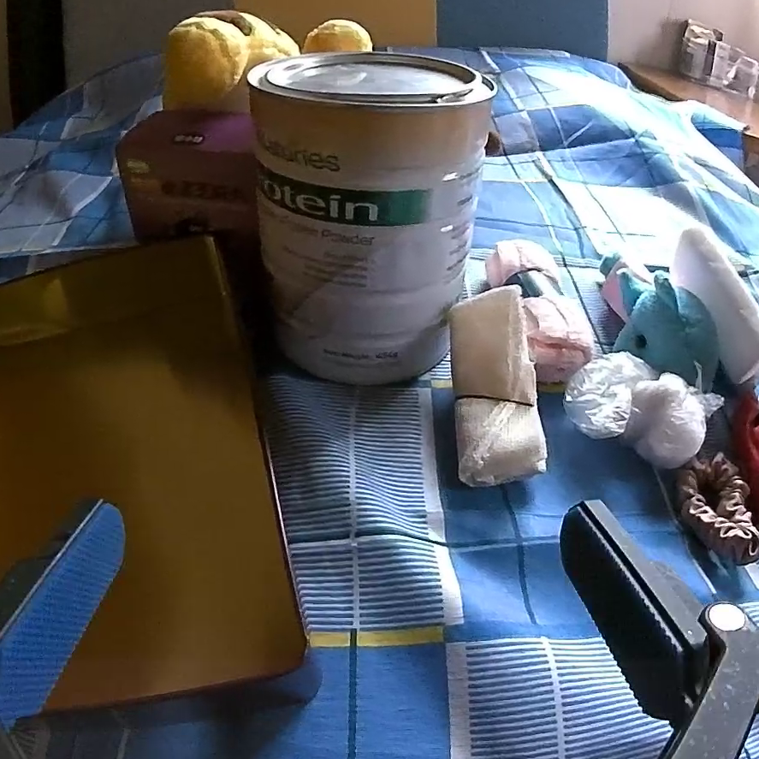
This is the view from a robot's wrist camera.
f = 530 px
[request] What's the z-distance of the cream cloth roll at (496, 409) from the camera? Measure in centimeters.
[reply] 25.5 cm from the camera.
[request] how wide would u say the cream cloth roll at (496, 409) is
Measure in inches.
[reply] It measures about 1.7 in.
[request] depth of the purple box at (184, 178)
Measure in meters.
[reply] Close to 0.305 m.
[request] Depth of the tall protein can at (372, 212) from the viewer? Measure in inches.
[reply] Somewhere near 9.1 in.
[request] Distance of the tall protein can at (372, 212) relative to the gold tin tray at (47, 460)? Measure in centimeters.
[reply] They're about 22.3 cm apart.
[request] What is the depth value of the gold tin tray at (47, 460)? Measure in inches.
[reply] Around 10.3 in.
